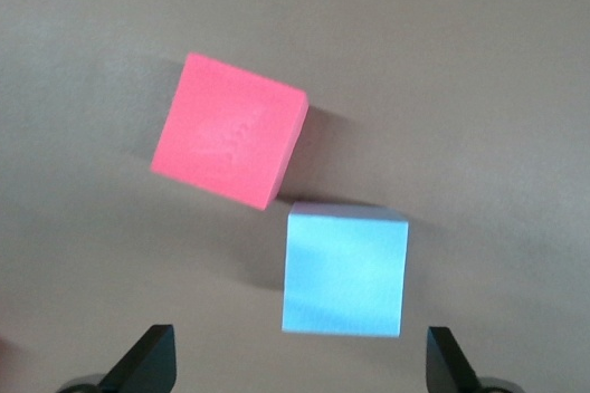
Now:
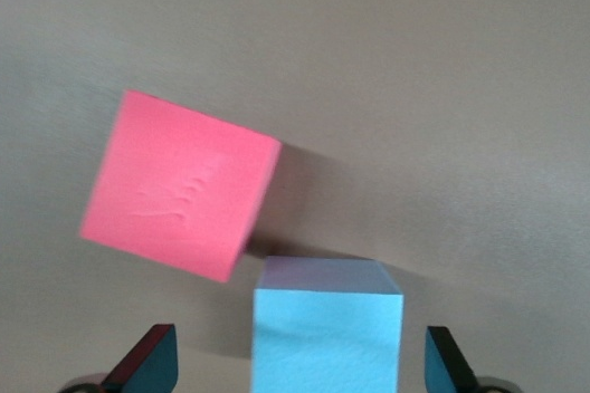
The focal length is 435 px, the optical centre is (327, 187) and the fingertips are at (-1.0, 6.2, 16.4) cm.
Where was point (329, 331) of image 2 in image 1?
[348, 251]
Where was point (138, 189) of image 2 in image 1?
[197, 132]
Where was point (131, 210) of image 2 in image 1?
[191, 148]
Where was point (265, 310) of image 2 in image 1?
[296, 232]
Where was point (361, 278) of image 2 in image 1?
[375, 213]
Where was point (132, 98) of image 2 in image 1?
[193, 60]
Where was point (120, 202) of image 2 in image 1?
[182, 142]
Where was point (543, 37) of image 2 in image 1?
[538, 17]
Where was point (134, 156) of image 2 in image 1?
[194, 106]
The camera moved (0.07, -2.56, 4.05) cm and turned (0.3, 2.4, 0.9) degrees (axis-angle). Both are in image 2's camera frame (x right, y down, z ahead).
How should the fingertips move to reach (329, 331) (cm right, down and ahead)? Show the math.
Same point in image 1: (348, 251)
Lens distortion: small
Without the rotation = (348, 251) rotated by (-0.3, -2.4, -0.9) degrees = (331, 253)
Disparity in y = 253 - 331 = -78 px
Pixels from centre = 253 - 187 = 66 px
Depth = (focal length × move down - pixels from centre × move ahead) / disparity = (435 × (-2.56) - 66 × 4.05) / (-78) = (-1113.6 - 267.3) / (-78) = -1380.9 / (-78) = 17.7 cm
Right of the camera = (x - centre x) × depth / focal length = (329 - 327) × 17.7 / 435 = 0.1 cm
Down from the camera = (y - centre y) × depth / focal length = (331 - 187) × 17.7 / 435 = 5.9 cm
From the fingertips = (right, down, depth) - fingertips = (0.1, 5.9, 17.7) - (-1.0, 6.2, 16.4) = (1.1, -0.3, 1.3) cm
Between the fingers? maybe
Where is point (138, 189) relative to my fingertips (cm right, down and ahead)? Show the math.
Same point in image 1: (197, 132)
Lens distortion: small
Without the rotation = (197, 132) rotated by (-0.3, -2.4, -0.9) degrees = (176, 136)
Disparity in y = 136 - 189 = -53 px
Pixels from centre = 136 - 187 = -51 px
Depth = (focal length × move down - pixels from centre × move ahead) / disparity = (435 × (-2.56) - (-51) × 4.05) / (-53) = (-1113.6 - (-206.55)) / (-53) = -907.05 / (-53) = 17.1 cm
Right of the camera = (x - centre x) × depth / focal length = (138 - 327) × 17.1 / 435 = -7.4 cm
Down from the camera = (y - centre y) × depth / focal length = (189 - 187) × 17.1 / 435 = 0.1 cm
From the fingertips = (right, down, depth) - fingertips = (-7.4, 0.1, 17.1) - (-1.0, 6.2, 16.4) = (-6.4, -6.1, 0.7) cm
Between the fingers? no
